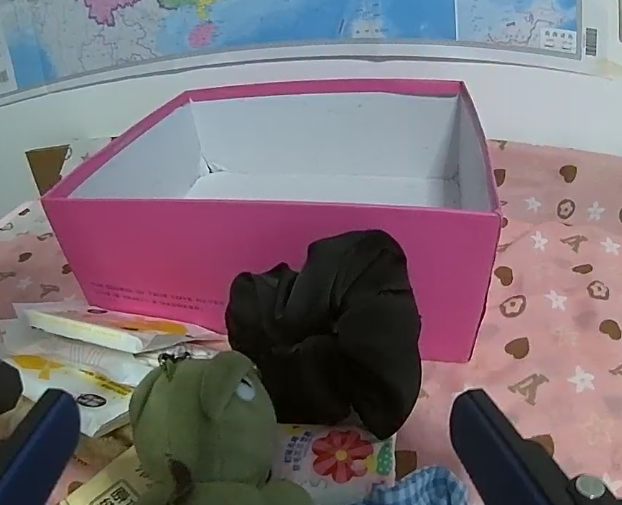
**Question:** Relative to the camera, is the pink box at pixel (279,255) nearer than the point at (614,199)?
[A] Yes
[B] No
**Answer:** A

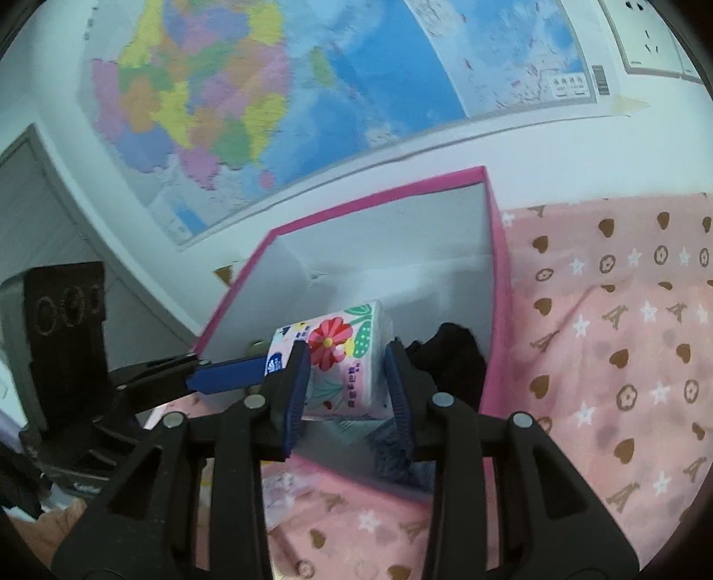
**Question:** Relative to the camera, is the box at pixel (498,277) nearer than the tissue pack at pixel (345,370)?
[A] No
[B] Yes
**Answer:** A

